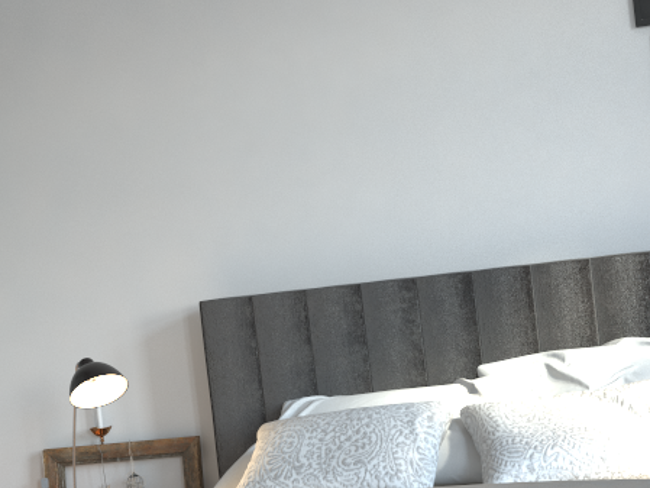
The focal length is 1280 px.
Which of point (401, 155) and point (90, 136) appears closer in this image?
point (401, 155)

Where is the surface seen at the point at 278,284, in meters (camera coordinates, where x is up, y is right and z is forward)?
(-0.12, -0.14, 3.98)

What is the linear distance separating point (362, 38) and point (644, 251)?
1.07 metres

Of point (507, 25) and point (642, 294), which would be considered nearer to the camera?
point (642, 294)

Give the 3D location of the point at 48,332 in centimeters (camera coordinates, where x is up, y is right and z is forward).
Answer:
(-28, -88, 423)

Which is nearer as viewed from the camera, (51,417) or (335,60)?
(335,60)

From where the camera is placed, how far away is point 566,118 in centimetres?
369

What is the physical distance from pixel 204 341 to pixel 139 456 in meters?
0.49

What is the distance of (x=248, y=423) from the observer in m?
3.84

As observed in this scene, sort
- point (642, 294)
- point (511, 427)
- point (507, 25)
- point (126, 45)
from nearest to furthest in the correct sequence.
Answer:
point (511, 427), point (642, 294), point (507, 25), point (126, 45)

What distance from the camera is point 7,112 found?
426 centimetres

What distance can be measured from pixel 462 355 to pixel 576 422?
708mm

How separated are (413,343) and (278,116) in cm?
83

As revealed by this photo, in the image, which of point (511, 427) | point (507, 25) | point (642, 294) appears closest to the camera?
point (511, 427)

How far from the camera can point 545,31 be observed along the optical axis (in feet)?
12.1

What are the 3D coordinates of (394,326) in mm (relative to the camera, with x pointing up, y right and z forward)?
(-237, 201, 3690)

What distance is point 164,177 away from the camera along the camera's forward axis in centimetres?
409

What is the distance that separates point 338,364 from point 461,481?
2.40 feet

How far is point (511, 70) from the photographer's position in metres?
3.73

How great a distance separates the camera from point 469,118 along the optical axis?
378cm

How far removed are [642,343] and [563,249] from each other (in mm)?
465

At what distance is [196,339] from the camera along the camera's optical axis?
13.3ft

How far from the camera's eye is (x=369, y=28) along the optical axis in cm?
387
